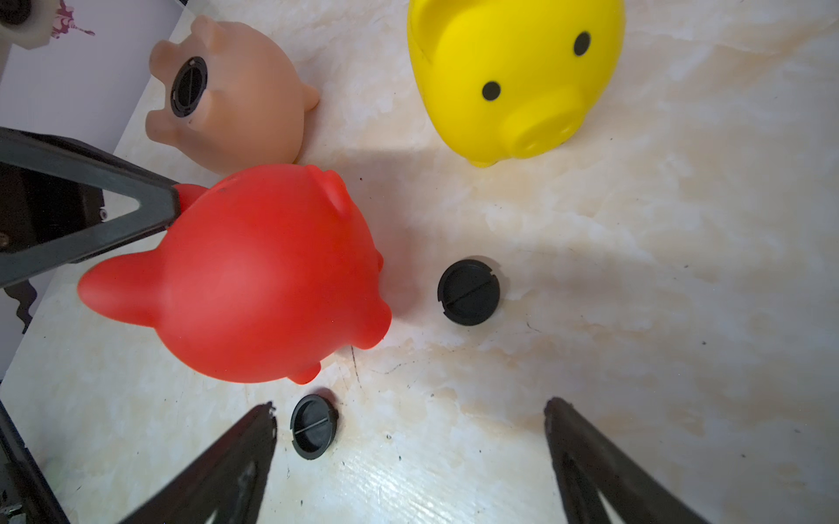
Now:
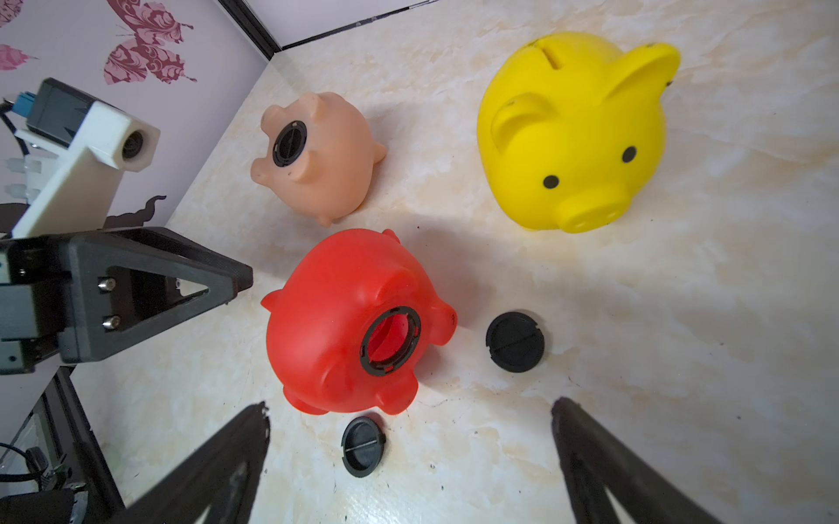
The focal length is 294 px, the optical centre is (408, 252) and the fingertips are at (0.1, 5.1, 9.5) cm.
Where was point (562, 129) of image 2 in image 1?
[499, 16]
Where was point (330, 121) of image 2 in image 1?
[234, 52]
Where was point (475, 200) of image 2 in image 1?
[420, 140]
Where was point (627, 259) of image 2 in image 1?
[586, 185]
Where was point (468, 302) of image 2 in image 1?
[417, 255]
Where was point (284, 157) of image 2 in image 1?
[184, 105]
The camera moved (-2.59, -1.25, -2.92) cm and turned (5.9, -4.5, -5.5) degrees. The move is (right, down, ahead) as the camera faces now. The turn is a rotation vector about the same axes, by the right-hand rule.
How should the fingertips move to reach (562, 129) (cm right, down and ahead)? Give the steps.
Match in image 1: (499, 16)
Lens distortion: small
Corrected for the turn = (499, 16) rotated by (-5.9, 4.5, 5.5) degrees = (537, 66)
Parallax in y = 66 - 129 = -63 px
Pixels from centre = 66 - 252 = -186 px
Depth = (focal length * move down - pixels from centre * move ahead) / parallax = (294 * (-1.25) - (-186) * (-2.92)) / (-63) = (-367.5 - 543.12) / (-63) = -910.62 / (-63) = 14.5 cm
Right of the camera: about 7.6 cm
Down from the camera: about -5.6 cm
From the fingertips = (right, down, depth) - fingertips = (7.6, -5.6, 14.5) - (0.1, 5.1, 9.5) = (7.5, -10.7, 5.0) cm
Between the fingers? no
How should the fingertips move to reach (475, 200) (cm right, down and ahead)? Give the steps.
Match in image 1: (420, 140)
Lens distortion: small, but non-square pixels can throw off triangulation
Depth: about 27.0 cm
Right of the camera: about 6.1 cm
Down from the camera: about -4.4 cm
From the fingertips = (right, down, depth) - fingertips = (6.1, -4.4, 27.0) - (0.1, 5.1, 9.5) = (6.0, -9.5, 17.5) cm
Between the fingers? no
